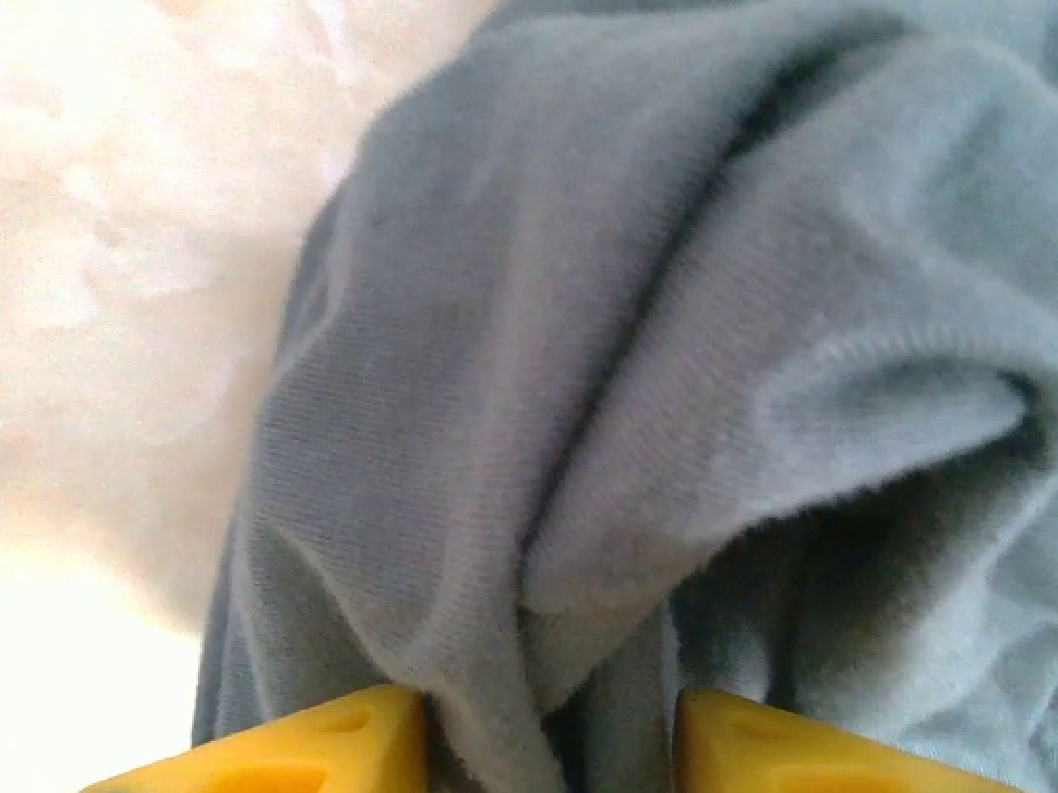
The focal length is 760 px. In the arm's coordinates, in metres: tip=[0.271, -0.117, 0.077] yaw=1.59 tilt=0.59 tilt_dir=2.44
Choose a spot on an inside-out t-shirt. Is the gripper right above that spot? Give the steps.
Inside-out t-shirt: at (713, 365)
Where the gripper would land: (552, 723)
Offset right in the picture ≈ -0.001 m
Offset up in the picture ≈ 0.041 m
Picture right, in the arm's axes = (cos(yaw), sin(yaw)) = (cos(1.59), sin(1.59)) = (-0.019, 1.000)
Picture up, in the arm's axes = (-sin(yaw), cos(yaw)) = (-1.000, -0.019)
Move = offset right × picture right + offset up × picture up = -0.001 × (-0.019, 1.000) + 0.041 × (-1.000, -0.019) = (-0.041, -0.002) m
Target = tip + move = (0.271, -0.117) + (-0.041, -0.002) = (0.230, -0.119) m
Length of the move = √((-0.041)² + (-0.002)²) = 0.041 m
Lined up (within 0.02 m)? 0.041 ≥ 0.02, so no
